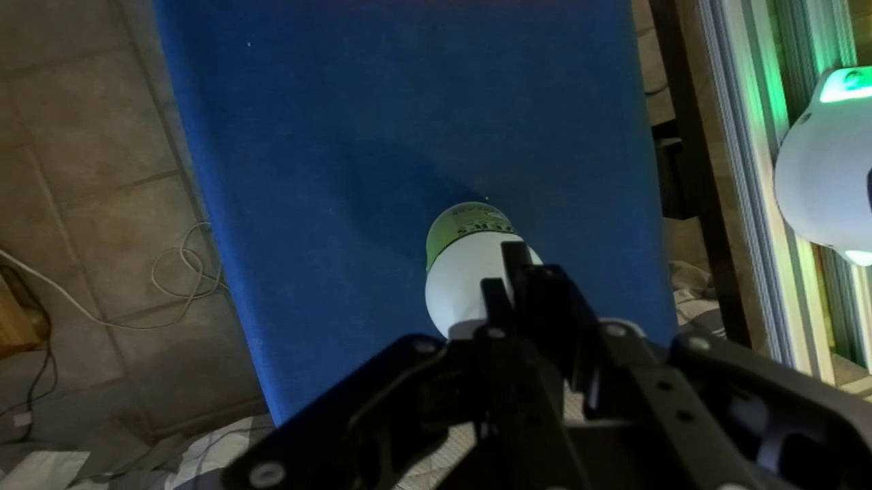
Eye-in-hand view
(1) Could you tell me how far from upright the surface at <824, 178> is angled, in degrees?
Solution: 8
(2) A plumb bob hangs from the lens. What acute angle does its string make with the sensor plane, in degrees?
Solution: 78
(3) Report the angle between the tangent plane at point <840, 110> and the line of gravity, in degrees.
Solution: 4
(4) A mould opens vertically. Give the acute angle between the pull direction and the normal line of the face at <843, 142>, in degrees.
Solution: 82
